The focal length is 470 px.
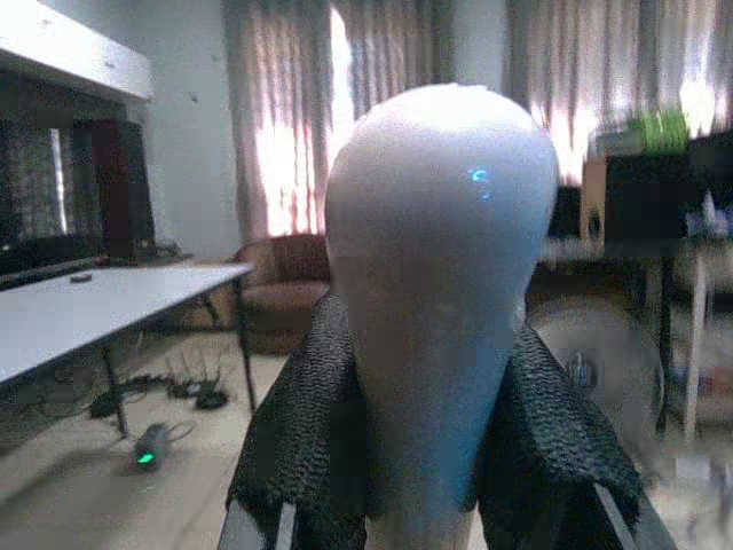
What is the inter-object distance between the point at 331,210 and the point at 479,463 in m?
0.043

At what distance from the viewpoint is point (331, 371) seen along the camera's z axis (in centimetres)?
6.5

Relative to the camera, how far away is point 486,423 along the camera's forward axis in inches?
2.54

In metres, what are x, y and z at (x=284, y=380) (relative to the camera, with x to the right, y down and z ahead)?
(-0.012, 0.015, 0.067)

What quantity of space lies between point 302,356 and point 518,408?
31 mm

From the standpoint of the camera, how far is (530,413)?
0.063 m

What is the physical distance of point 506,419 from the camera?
0.066m

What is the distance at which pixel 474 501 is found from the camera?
0.245 feet

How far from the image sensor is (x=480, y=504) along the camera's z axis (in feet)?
0.245

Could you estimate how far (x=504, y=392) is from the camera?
0.068 metres

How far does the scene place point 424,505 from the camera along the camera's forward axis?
70 mm

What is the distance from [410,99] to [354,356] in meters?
0.036

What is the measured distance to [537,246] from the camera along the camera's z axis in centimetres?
6.1

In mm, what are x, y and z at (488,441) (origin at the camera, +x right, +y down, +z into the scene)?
(17, 25, 69)

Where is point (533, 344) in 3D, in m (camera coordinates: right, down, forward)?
(0.025, 0.010, 0.071)

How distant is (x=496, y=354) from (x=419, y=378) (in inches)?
0.40

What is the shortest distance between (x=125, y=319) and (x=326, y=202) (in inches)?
38.82
